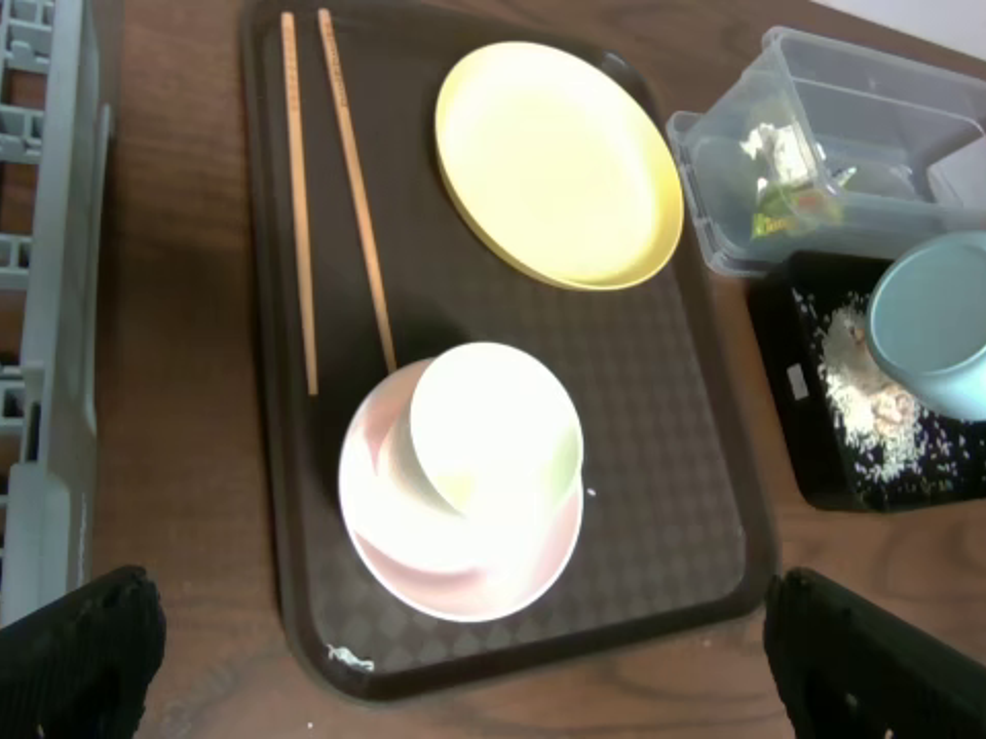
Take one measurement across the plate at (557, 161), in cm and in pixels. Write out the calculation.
Real size ≈ 18.5 cm
Edge pixels: (454, 66), (658, 269)
Size in pixels = √((658 − 454)² + (269 − 66)²) = 288 px
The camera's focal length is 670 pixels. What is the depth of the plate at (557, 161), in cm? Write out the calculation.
Depth = focal length × real size / size in pixels = 670 × 18.5 / 288 = 43.0 cm
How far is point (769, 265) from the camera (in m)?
0.498
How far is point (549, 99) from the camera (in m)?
0.462
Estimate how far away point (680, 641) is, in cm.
37.9
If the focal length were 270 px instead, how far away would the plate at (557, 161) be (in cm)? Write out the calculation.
Depth = focal length × real size / size in pixels = 270 × 18.5 / 288 = 17.3 cm
